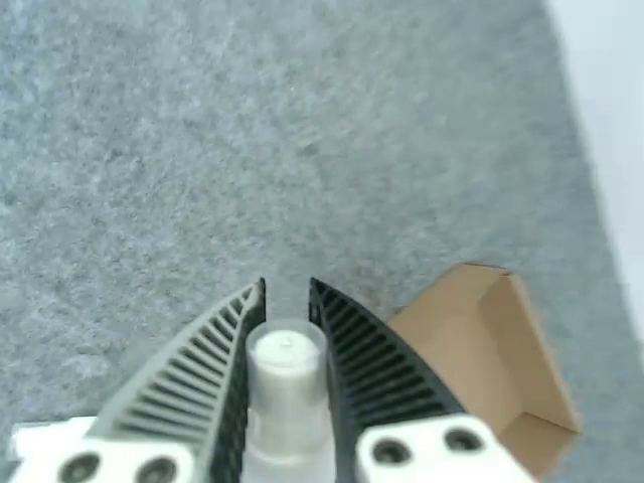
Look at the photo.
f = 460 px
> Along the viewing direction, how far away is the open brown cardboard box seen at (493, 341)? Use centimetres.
Roughly 39.0 centimetres from the viewpoint.
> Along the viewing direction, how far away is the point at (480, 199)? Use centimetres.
Roughly 38.0 centimetres from the viewpoint.
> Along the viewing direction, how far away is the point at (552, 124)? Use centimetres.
Roughly 40.8 centimetres from the viewpoint.
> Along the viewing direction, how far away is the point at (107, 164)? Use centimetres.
Roughly 24.6 centimetres from the viewpoint.
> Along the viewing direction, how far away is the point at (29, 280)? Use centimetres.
Roughly 23.0 centimetres from the viewpoint.
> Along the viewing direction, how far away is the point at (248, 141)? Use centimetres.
Roughly 27.3 centimetres from the viewpoint.
